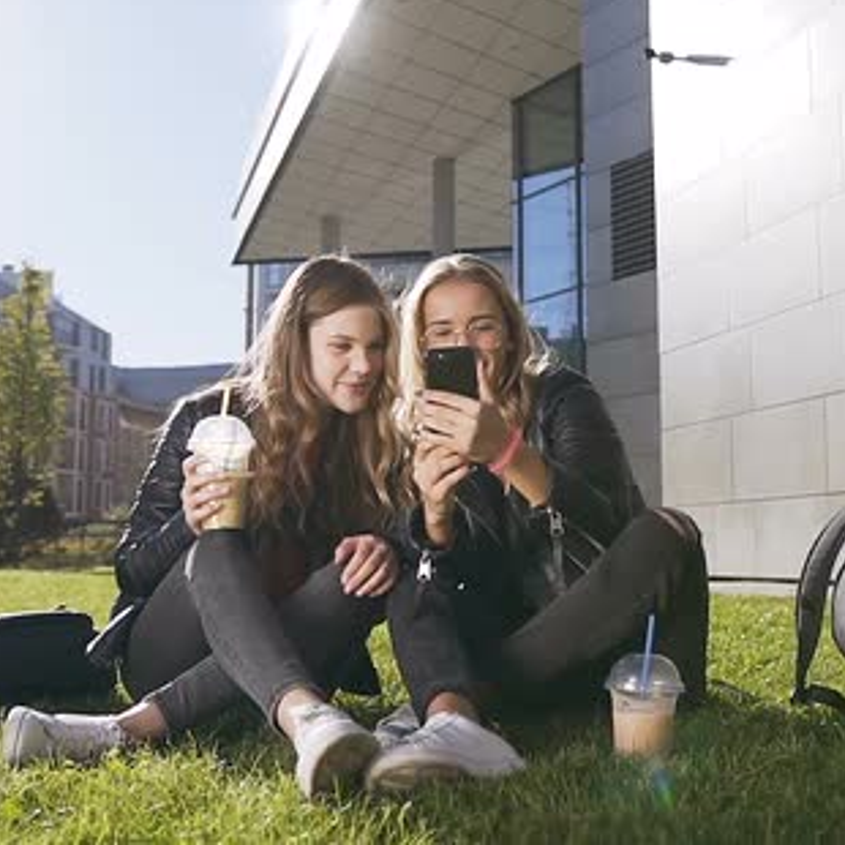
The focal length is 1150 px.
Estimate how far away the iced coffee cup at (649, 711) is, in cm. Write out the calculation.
Endpoints: (643, 652), (643, 757)
Real size ≈ 24.3 cm
Size in the image = 757 - 652 = 105 px
Depth = focal length * real size / size in the image = 1150 * 24.3 / 105 = 266.1 cm
